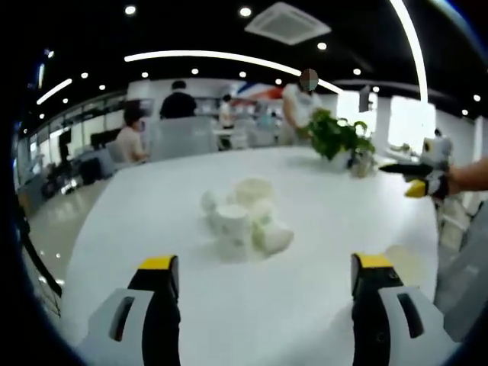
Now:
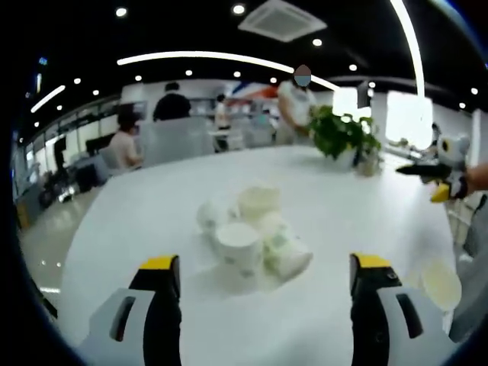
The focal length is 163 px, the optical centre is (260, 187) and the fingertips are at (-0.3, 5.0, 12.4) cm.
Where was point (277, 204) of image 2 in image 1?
[274, 199]
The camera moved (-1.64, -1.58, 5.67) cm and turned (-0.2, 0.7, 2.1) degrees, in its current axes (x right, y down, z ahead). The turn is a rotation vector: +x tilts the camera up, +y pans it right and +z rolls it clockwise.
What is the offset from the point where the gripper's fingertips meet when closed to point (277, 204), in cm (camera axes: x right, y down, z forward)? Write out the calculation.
Same point in image 1: (274, 199)
Lens distortion: small
With the camera's turn undone = (274, 199) rotated by (0.2, -0.7, -2.1) degrees = (272, 198)
Parallax in y = 198 - 204 = -6 px, too small to triangulate
Depth by eye: about 28.1 cm
Right of the camera = (x - centre x) * depth / focal length = (277 - 260) * 28.1 / 163 = 2.9 cm
Down from the camera = (y - centre y) * depth / focal length = (204 - 187) * 28.1 / 163 = 2.9 cm
Offset = (right, down, depth) - fingertips = (2.9, 2.9, 28.1) - (-0.3, 5.0, 12.4) = (3.2, -2.1, 15.7) cm
Would the fingertips close on that exact spot? no
